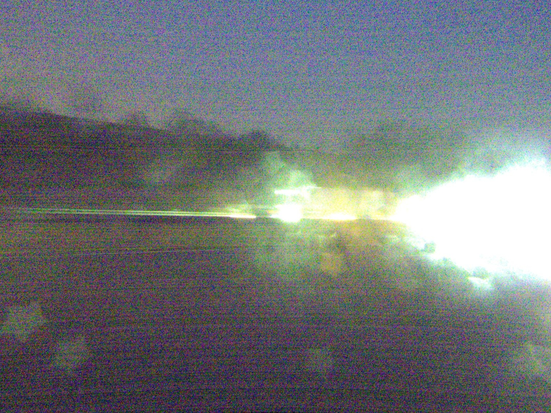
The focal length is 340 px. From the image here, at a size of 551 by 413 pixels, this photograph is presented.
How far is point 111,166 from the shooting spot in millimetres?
38177

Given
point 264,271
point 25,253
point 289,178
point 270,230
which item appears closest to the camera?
point 264,271

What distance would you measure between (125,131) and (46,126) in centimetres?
787

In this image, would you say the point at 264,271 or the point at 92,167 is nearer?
the point at 264,271

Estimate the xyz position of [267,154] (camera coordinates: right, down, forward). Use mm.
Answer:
(-1347, -8285, 55583)

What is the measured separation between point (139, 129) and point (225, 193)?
14471mm

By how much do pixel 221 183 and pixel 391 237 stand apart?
1109 inches

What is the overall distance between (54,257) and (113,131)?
38881 mm

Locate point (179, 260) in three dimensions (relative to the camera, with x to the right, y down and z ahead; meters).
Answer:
(-2.70, 1.44, 9.50)

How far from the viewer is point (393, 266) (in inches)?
366

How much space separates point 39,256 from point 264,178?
36.3 m

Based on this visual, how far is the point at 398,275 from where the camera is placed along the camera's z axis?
7925 mm

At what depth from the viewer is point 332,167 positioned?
176 feet

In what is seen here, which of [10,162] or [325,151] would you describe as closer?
[10,162]

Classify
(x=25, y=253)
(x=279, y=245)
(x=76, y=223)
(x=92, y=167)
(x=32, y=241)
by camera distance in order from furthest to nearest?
(x=92, y=167), (x=279, y=245), (x=76, y=223), (x=32, y=241), (x=25, y=253)

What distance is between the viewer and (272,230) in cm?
1573

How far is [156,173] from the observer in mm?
40352

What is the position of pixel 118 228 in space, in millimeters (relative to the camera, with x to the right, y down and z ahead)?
(-5761, 762, 12442)

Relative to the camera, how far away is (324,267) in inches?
349

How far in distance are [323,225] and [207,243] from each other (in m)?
6.31

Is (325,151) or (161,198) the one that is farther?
(325,151)

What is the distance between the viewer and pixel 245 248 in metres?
12.5

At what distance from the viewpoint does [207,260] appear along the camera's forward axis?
950cm
